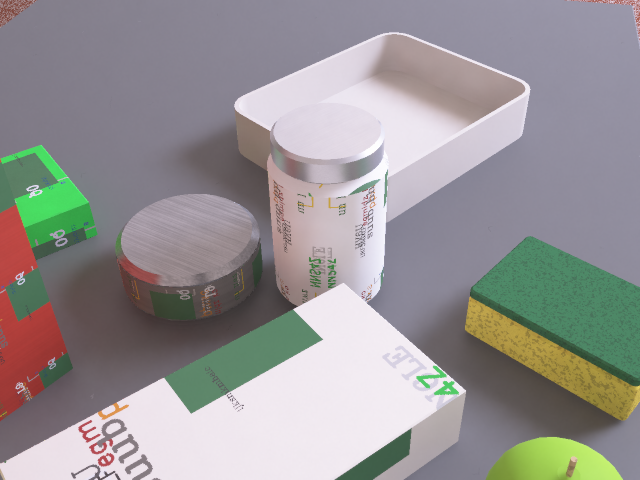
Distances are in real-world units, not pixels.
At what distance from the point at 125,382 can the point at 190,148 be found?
0.753 feet

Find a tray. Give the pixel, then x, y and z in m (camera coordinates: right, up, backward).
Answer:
(407, 106), at (0.072, 0.109, -0.616)

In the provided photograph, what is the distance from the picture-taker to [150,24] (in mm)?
758

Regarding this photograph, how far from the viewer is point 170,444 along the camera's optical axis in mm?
324

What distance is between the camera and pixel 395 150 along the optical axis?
1.856 feet

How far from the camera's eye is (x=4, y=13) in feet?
9.221

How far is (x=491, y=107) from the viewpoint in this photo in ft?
1.990

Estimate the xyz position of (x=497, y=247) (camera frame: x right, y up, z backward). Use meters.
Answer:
(0.114, -0.005, -0.482)

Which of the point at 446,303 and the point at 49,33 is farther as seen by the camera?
the point at 49,33

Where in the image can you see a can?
(190, 257)

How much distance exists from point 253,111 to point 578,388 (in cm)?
31.7

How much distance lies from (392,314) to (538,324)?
0.088 metres

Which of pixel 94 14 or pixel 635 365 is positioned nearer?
pixel 635 365

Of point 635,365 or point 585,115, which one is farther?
point 585,115

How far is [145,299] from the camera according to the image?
428 millimetres

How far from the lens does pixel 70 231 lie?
485mm

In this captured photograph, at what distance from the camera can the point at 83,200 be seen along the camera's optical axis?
18.98 inches

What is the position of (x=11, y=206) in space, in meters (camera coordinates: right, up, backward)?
(-0.138, 0.015, -0.337)

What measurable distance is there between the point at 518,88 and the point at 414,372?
12.08 inches
